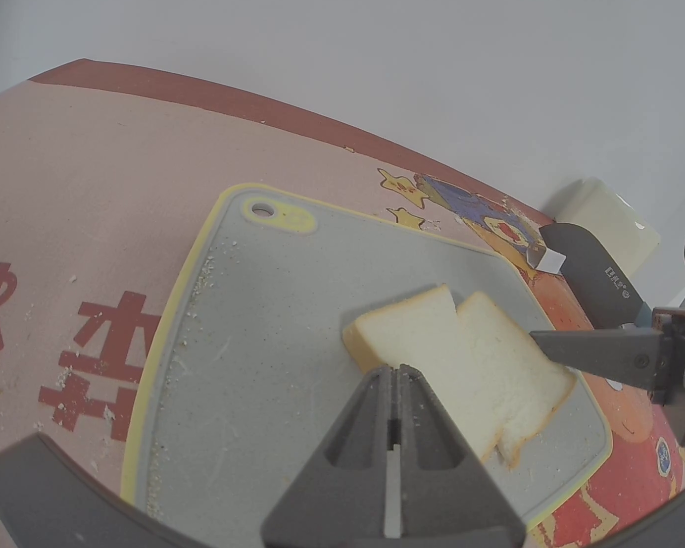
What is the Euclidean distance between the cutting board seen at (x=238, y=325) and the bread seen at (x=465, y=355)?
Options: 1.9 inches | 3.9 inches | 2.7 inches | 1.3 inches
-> 3.9 inches
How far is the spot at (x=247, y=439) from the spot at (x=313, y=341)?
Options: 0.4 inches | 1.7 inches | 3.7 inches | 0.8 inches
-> 1.7 inches
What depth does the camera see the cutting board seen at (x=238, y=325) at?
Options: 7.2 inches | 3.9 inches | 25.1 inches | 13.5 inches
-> 3.9 inches
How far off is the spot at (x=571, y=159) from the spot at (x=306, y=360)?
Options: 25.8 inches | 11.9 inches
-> 25.8 inches
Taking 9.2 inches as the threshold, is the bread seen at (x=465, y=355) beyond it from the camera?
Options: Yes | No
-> No
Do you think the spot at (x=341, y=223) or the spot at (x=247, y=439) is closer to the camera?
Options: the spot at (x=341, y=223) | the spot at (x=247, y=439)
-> the spot at (x=247, y=439)
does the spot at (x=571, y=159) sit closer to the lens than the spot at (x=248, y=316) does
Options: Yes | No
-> No
